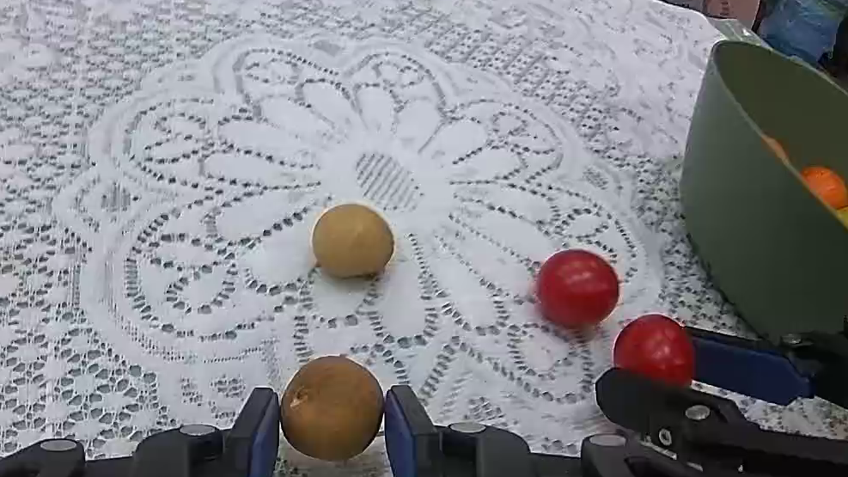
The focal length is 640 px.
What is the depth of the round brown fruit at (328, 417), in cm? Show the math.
Physical span ≈ 2.6 cm
Edges: (320, 460), (341, 355)
Span in the image = √((341 − 320)² + (460 − 355)²) = 107 px
Depth = focal length × physical span / span in the image = 640 × 2.6 / 107 = 15.6 cm
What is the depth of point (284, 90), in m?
0.299
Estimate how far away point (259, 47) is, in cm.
32.6
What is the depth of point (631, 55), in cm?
43.2
